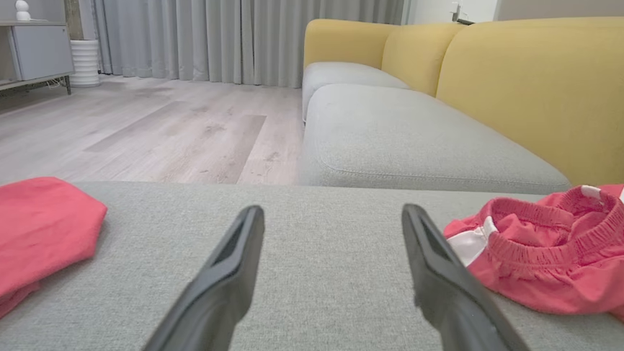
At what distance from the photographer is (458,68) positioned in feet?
4.746

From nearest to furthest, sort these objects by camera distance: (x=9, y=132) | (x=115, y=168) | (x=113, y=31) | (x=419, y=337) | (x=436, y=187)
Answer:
1. (x=419, y=337)
2. (x=436, y=187)
3. (x=115, y=168)
4. (x=9, y=132)
5. (x=113, y=31)

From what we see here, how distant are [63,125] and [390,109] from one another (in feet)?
5.900

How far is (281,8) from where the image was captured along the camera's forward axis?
343.6 centimetres

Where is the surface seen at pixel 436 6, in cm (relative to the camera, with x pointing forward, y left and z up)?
(252.9, -90.1, 122.9)

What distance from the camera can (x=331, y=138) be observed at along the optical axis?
812 millimetres

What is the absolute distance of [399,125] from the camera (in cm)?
87.7

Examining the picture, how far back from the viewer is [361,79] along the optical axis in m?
1.887

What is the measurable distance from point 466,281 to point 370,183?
59.2 centimetres

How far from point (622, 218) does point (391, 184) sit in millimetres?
401

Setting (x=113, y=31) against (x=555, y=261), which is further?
(x=113, y=31)

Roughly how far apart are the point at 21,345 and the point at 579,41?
1104 mm

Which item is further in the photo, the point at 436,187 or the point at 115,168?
the point at 115,168

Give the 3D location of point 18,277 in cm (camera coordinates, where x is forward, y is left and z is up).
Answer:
(25.0, 20.8, -7.3)

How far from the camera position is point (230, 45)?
3.542 meters

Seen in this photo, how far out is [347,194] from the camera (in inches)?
18.28

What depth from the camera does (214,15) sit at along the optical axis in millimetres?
3443

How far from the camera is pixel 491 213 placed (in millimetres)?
284

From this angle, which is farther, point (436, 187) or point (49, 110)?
point (49, 110)

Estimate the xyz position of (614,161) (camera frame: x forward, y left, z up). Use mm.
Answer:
(676, -619, 29)

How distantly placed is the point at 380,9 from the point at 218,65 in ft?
5.571

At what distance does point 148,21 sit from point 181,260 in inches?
149.33

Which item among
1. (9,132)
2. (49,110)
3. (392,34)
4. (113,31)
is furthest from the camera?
(113,31)
